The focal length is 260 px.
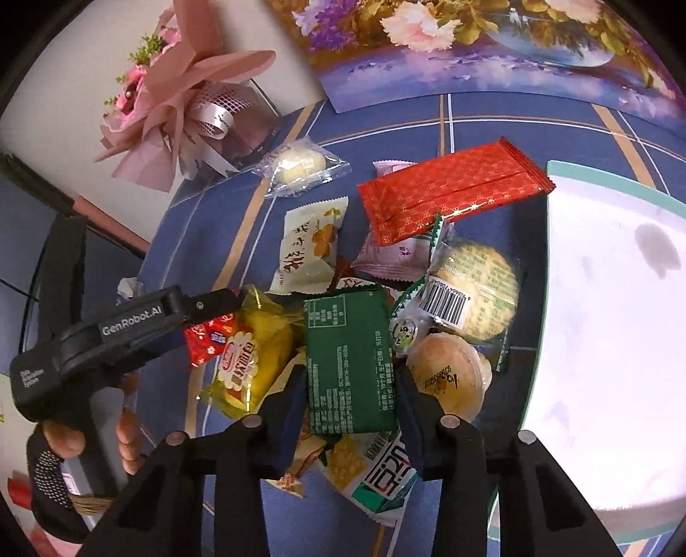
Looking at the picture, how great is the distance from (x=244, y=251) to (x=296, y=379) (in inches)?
8.40

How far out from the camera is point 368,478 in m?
0.115

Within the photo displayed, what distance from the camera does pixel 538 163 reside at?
0.154 meters

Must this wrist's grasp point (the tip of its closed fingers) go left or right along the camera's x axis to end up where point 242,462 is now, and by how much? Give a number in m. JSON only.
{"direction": "left", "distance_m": 0.029}

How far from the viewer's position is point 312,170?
23.4 centimetres

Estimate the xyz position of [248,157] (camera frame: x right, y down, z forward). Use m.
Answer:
(-0.158, -0.230, 0.355)

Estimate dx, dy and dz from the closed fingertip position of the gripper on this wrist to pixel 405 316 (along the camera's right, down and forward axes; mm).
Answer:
(31, -28, 12)

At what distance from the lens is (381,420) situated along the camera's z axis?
0.342 ft

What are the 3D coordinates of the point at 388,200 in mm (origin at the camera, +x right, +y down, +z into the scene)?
(25, -62, 152)

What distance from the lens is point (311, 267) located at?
195mm

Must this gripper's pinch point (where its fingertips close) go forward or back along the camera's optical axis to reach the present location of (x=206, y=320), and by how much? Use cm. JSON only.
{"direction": "forward", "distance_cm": 2.5}

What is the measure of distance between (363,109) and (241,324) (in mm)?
307

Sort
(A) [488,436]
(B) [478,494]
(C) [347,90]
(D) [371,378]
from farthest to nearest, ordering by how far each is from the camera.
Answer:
(C) [347,90], (D) [371,378], (A) [488,436], (B) [478,494]

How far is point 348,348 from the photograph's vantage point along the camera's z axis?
117 mm

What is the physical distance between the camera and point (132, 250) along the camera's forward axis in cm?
106.2

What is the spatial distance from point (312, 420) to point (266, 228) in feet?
0.725

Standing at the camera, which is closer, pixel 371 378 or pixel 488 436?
pixel 488 436

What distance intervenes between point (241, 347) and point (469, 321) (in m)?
0.138

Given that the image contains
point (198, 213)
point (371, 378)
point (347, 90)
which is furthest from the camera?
point (198, 213)

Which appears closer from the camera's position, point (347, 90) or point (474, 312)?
point (474, 312)

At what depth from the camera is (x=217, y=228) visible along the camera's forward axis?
329 millimetres

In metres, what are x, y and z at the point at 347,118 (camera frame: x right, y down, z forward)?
(-0.001, -0.242, 0.289)

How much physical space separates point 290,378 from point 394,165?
0.565 feet

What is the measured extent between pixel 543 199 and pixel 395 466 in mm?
203

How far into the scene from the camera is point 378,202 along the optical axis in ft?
0.511

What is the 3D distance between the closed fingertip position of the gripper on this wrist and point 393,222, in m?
0.087
